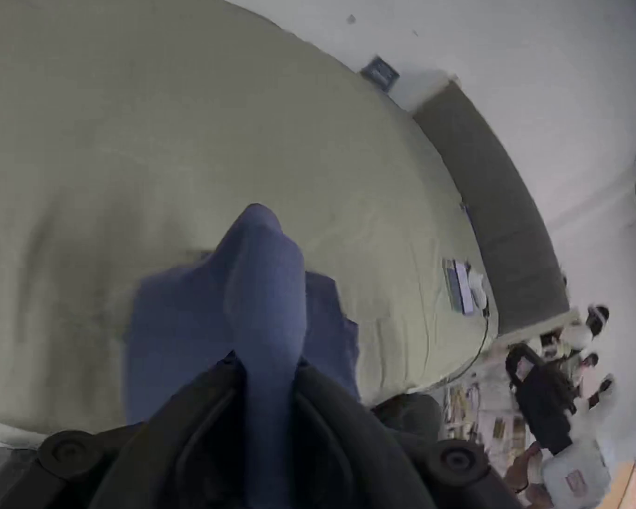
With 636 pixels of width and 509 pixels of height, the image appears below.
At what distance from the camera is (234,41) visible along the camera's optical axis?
464mm

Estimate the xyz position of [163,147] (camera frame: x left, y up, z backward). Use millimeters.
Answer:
(179, 127, -259)

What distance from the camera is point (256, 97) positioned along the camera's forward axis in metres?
0.41

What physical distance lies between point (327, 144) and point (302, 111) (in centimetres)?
9.1

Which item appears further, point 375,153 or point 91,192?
point 375,153

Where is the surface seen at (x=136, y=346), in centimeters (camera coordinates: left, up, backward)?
(15.0, -8.2, -17.9)

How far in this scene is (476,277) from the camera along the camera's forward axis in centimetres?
77.0

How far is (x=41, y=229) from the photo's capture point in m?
0.14

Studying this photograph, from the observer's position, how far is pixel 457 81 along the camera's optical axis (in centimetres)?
103.4

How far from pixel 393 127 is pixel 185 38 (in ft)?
2.35

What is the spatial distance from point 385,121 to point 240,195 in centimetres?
72.9

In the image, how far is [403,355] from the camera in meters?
0.43

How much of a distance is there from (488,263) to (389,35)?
39.39 inches

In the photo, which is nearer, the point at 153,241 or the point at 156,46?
the point at 153,241

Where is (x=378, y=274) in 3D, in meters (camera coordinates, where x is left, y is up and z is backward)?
(-0.103, -0.035, -0.449)

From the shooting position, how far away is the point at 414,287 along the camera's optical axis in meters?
0.52

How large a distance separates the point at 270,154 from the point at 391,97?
113.8 centimetres

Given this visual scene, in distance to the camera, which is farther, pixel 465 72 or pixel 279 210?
pixel 465 72

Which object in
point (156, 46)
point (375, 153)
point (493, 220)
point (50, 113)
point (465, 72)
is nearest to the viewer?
point (50, 113)

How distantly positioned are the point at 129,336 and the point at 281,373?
6.88 inches

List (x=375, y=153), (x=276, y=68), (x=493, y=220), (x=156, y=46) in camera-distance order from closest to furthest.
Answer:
1. (x=156, y=46)
2. (x=276, y=68)
3. (x=375, y=153)
4. (x=493, y=220)

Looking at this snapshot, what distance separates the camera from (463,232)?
2.795 feet

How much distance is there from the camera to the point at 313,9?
728mm
